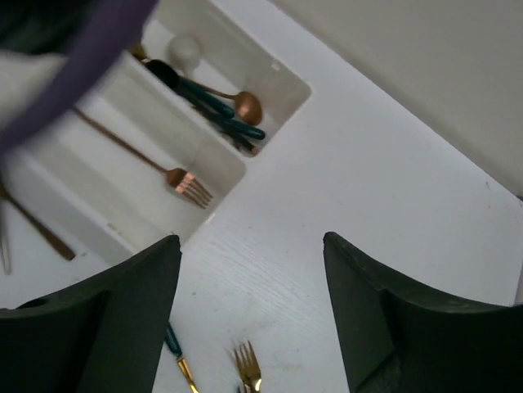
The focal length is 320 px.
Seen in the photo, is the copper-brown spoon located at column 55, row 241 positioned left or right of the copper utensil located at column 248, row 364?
Left
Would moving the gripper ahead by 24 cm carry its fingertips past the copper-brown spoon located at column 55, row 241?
Yes
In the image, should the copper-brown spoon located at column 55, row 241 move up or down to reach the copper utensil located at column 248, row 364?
Down
